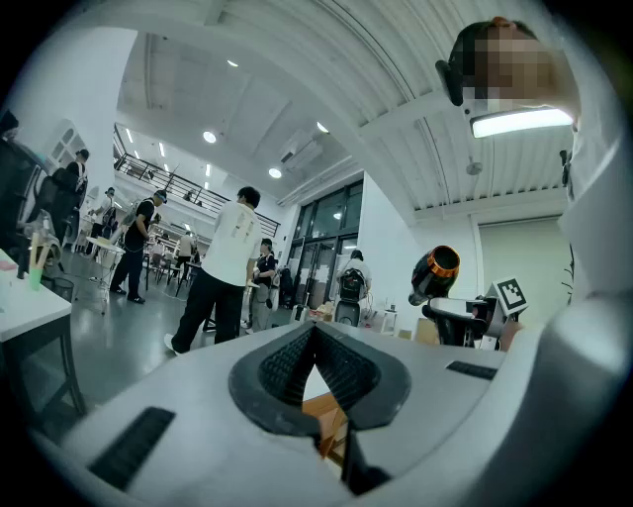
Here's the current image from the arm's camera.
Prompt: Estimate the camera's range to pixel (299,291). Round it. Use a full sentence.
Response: The depth of pixel (299,291) is 5.0 meters.

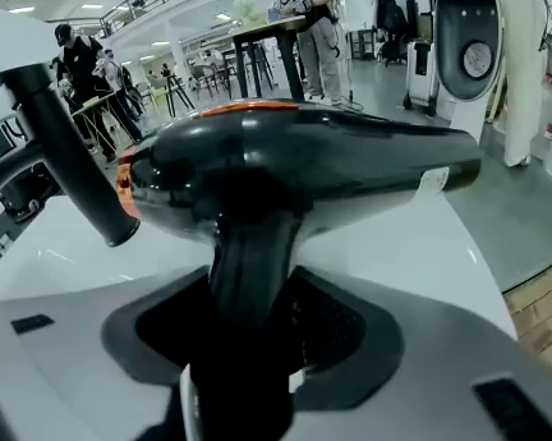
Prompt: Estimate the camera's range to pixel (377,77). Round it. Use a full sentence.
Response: The depth of pixel (377,77) is 2.1 meters.

